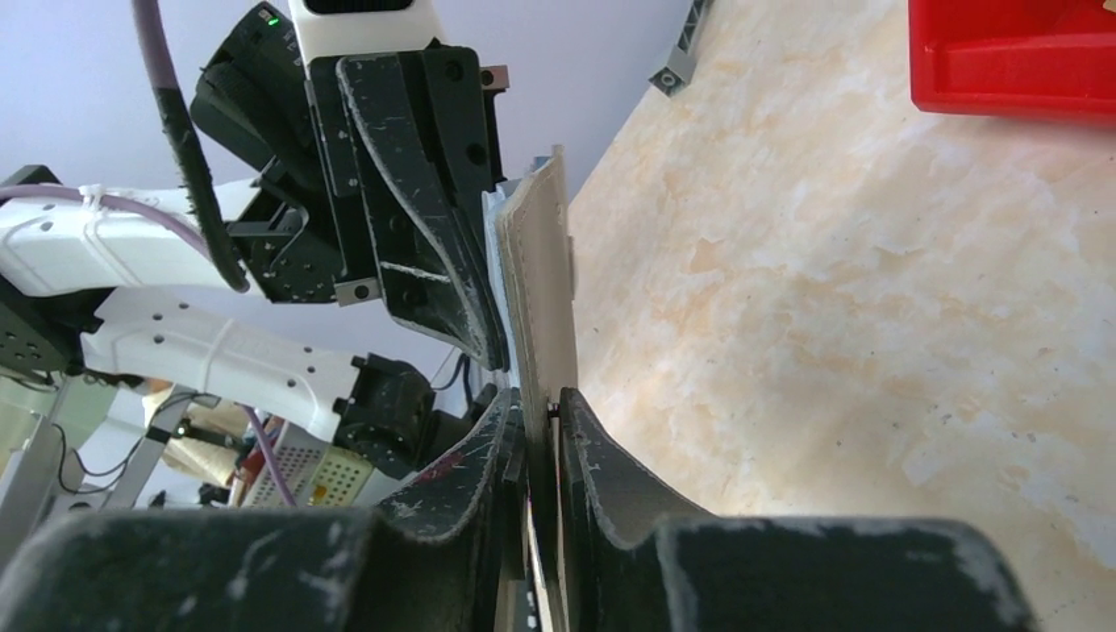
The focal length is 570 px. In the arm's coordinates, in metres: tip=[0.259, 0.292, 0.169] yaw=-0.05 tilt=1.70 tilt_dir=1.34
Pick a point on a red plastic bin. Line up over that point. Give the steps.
Red plastic bin: pixel (1012, 58)
Where the gripper would land: (890, 583)
Gap right in the image ≈ 0.152 m
Gap up in the image ≈ 0.122 m
Image right, in the arm's axes = (cos(yaw), sin(yaw)) = (cos(-0.05), sin(-0.05)) = (0.999, -0.050)
Image up, in the arm's axes = (-sin(yaw), cos(yaw)) = (0.050, 0.999)
Move = gap right · image right + gap up · image up = 0.152 · (0.999, -0.050) + 0.122 · (0.050, 0.999) = (0.158, 0.114) m
Target = tip + move = (0.259, 0.292) + (0.158, 0.114) = (0.417, 0.406) m
Distance to move = √(0.158² + 0.114²) = 0.195 m
Lined up already (within 0.02 m)? 0.195 ≥ 0.02, so no
